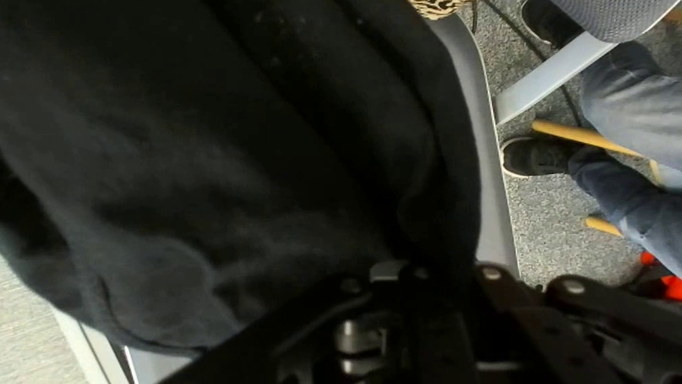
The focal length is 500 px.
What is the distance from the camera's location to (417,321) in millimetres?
100

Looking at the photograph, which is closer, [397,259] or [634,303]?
[634,303]

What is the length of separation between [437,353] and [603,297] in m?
0.05

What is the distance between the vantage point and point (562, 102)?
1.44 metres

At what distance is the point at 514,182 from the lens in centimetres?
151.9

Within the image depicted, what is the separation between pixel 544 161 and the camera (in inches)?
54.42

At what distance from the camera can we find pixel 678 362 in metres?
0.10

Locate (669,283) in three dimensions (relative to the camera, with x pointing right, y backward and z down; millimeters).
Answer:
(1088, -1664, 304)

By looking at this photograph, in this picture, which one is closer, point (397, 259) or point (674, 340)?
point (674, 340)

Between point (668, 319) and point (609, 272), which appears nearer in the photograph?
point (668, 319)

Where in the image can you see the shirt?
(172, 143)

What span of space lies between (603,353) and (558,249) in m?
1.65

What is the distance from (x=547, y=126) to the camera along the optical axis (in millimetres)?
1397

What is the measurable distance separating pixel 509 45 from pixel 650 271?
97.4cm

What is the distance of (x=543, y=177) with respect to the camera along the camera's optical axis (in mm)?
1535

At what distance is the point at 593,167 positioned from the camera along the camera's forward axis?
1.29 m

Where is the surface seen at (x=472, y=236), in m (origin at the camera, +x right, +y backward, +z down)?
(0.032, -0.123, 0.011)
